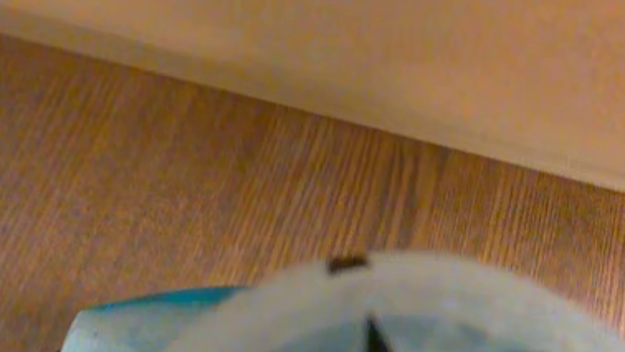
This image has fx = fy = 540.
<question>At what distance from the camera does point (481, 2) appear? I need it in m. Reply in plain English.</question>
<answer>From the lens, point (481, 2) is about 0.162 m away.</answer>
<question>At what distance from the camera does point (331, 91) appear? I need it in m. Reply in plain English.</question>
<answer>From the lens, point (331, 91) is about 0.235 m away.</answer>
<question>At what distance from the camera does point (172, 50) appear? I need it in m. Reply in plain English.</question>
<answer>From the lens, point (172, 50) is about 0.251 m away.</answer>
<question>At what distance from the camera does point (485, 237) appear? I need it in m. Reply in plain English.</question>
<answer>From the lens, point (485, 237) is about 0.229 m away.</answer>
